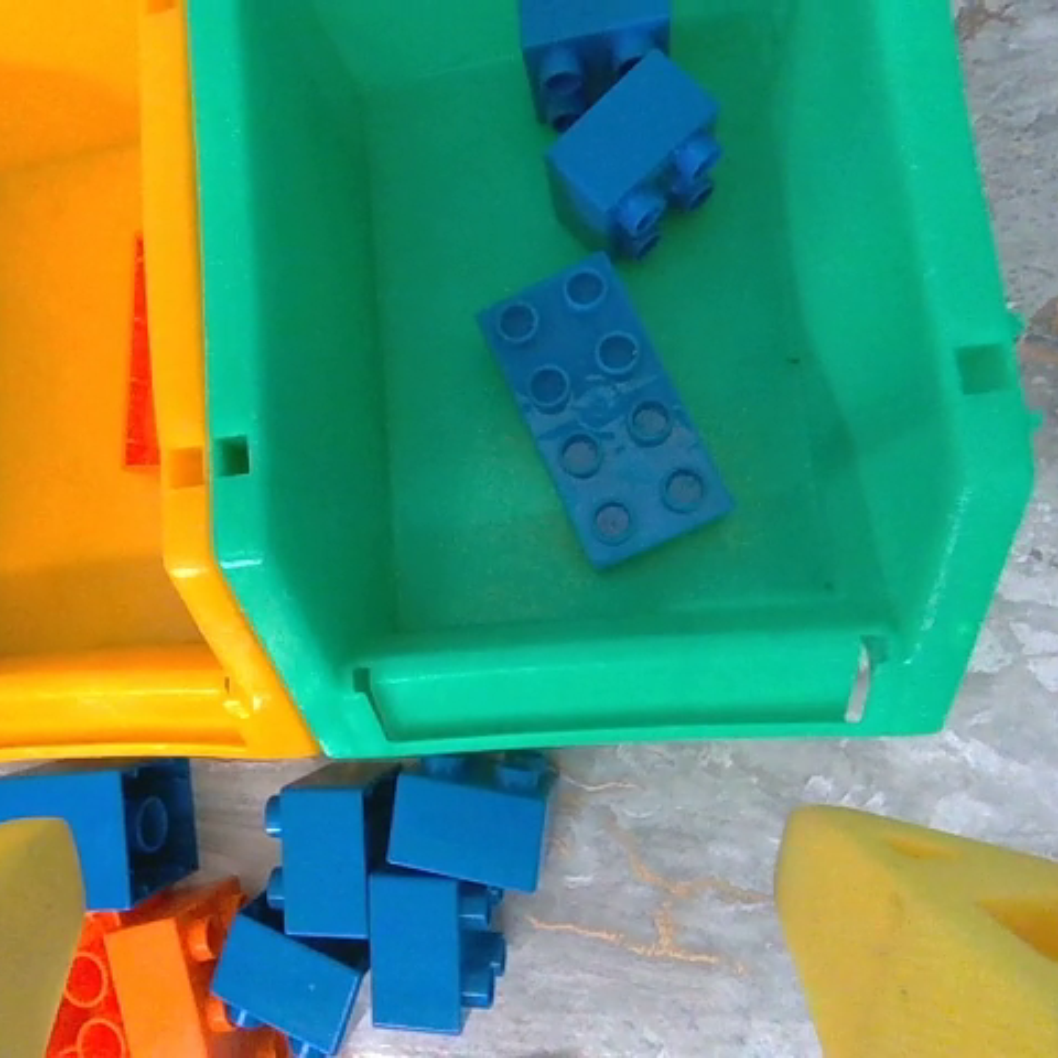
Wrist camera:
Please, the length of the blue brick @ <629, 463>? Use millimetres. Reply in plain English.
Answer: At full length, the blue brick @ <629, 463> measures close to 63 millimetres.
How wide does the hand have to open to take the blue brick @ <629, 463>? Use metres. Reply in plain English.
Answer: The real-world width of the blue brick @ <629, 463> is close to 0.031 metres.
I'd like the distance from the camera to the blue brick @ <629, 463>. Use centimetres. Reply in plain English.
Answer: The blue brick @ <629, 463> is at a depth of 18.3 centimetres.
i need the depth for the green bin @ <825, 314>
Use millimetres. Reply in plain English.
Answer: Along the camera's viewing axis, the green bin @ <825, 314> is 168 millimetres out.
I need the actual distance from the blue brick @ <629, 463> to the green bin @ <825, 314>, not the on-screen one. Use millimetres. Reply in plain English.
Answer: The Euclidean distance from the blue brick @ <629, 463> to the green bin @ <825, 314> measures 48 millimetres.
